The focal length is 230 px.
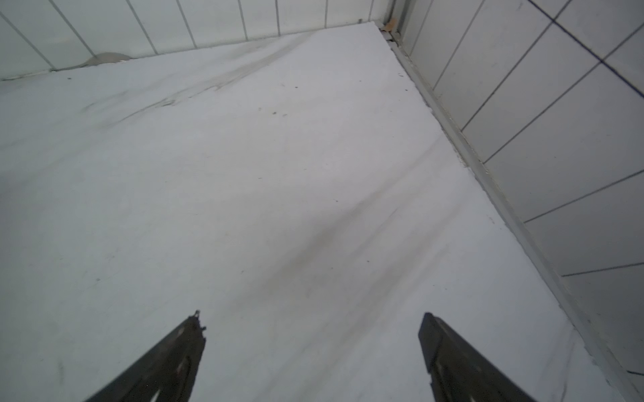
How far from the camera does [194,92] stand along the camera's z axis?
0.929 feet

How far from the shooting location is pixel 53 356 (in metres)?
0.162

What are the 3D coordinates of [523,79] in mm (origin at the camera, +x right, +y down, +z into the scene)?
(229, -124, 246)

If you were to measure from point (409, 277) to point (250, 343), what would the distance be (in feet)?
0.450

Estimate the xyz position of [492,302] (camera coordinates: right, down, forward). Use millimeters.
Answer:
(150, 79, 188)

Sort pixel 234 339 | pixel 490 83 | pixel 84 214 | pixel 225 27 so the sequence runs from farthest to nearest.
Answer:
pixel 225 27 → pixel 490 83 → pixel 84 214 → pixel 234 339

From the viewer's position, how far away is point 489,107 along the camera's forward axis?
10.96 inches

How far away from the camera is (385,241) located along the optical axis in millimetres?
207

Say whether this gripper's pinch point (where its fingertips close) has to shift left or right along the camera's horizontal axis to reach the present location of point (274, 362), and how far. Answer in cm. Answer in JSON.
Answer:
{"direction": "left", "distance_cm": 2.9}

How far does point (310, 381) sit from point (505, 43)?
375 mm

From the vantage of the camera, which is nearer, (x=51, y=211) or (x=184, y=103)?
(x=51, y=211)

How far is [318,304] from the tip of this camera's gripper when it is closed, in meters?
0.091

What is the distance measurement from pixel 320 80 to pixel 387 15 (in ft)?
0.569

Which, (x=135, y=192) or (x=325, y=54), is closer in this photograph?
(x=135, y=192)

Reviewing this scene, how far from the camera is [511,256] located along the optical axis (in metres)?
0.206

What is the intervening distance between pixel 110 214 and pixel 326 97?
0.258 meters

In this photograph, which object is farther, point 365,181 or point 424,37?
point 424,37

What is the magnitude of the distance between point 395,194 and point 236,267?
164 millimetres

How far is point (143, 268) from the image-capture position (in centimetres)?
18.9

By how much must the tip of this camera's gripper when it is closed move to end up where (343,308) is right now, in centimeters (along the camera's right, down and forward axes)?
(2.3, 3.0, 8.6)

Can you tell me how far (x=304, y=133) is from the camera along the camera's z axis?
25.9 cm

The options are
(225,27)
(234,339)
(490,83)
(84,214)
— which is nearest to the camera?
(234,339)

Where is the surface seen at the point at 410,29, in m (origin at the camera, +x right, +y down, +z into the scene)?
(0.154, -0.254, 0.358)

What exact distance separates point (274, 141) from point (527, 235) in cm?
27.4

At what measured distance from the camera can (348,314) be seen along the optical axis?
0.180 meters

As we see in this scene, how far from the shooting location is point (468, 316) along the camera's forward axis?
0.183 m

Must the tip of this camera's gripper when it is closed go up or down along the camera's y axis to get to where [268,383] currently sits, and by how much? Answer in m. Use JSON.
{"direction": "down", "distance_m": 0.070}
